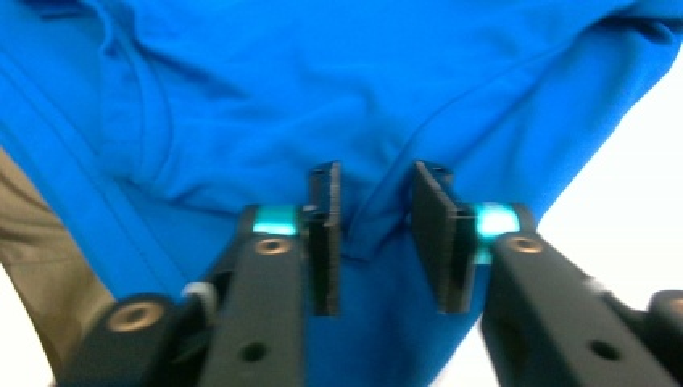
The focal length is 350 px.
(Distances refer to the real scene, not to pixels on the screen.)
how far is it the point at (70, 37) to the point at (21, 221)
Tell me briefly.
About 0.147 m, straight-line.

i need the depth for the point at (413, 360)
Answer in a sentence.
It's about 0.123 m away.

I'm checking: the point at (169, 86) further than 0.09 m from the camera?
Yep

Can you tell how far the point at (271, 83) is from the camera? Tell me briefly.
Approximately 0.152 m.

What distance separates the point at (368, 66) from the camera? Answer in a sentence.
That's 0.148 m.

